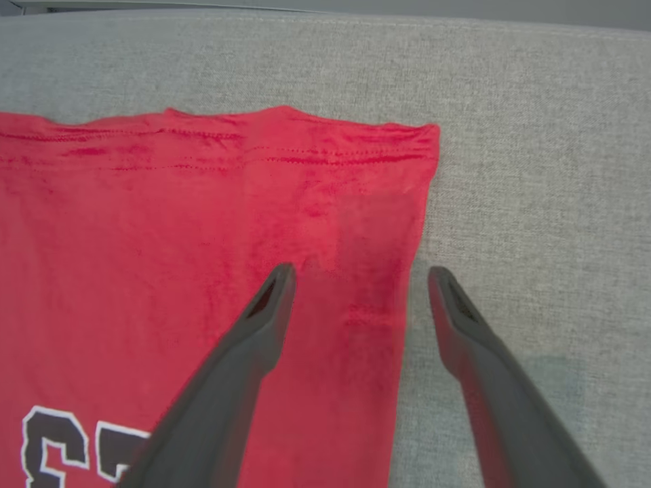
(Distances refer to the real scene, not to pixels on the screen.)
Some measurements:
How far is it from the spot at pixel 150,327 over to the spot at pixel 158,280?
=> ~2.3 centimetres.
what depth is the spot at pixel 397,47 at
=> ~16.1 centimetres.
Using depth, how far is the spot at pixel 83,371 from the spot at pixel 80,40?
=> ~18.7 centimetres.
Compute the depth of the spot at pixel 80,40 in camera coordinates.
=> ~19.7 centimetres.
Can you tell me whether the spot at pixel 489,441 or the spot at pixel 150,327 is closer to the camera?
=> The spot at pixel 489,441.
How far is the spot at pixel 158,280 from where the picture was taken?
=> ~16.9 centimetres.
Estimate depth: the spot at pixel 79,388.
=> ~17.0 centimetres.
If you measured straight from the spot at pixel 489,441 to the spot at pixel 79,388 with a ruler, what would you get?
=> ~19.1 centimetres.
